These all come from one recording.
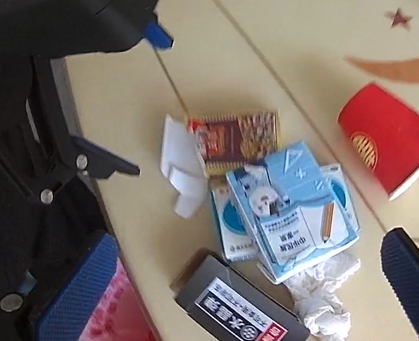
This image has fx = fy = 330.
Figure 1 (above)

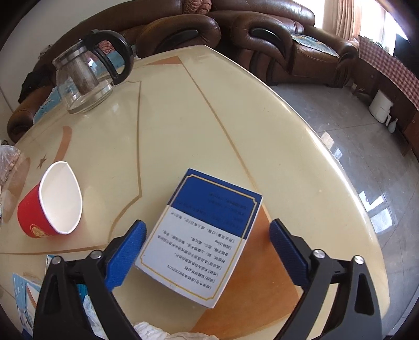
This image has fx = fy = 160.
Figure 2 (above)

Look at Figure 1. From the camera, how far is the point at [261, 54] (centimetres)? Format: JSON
{"result_cm": 35}
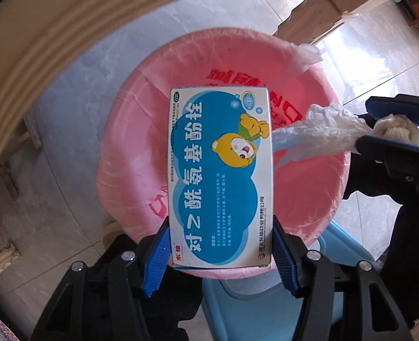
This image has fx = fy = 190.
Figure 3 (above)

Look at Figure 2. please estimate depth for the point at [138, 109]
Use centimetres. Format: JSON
{"result_cm": 22}
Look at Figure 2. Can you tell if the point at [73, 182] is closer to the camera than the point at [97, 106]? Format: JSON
{"result": true}
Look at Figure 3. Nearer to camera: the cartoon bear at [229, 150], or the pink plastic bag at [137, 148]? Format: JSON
{"result": "cartoon bear"}
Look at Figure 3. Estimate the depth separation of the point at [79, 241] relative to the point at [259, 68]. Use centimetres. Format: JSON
{"result_cm": 22}
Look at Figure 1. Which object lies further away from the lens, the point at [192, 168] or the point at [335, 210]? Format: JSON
{"result": "point at [192, 168]"}
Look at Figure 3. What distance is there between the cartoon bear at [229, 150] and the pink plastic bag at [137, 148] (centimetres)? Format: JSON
{"result_cm": 15}
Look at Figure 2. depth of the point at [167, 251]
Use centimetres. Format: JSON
{"result_cm": 9}
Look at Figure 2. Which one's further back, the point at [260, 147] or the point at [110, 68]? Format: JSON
{"result": "point at [110, 68]"}
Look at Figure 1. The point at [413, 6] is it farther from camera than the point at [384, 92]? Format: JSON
{"result": true}
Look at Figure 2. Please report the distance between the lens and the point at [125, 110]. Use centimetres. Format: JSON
{"result_cm": 22}
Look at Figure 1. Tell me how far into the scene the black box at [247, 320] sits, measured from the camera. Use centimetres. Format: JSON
{"result_cm": 23}
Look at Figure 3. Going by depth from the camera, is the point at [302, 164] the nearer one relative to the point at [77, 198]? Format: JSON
{"result": true}
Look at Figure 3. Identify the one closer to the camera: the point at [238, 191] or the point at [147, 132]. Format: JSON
{"result": "point at [238, 191]"}
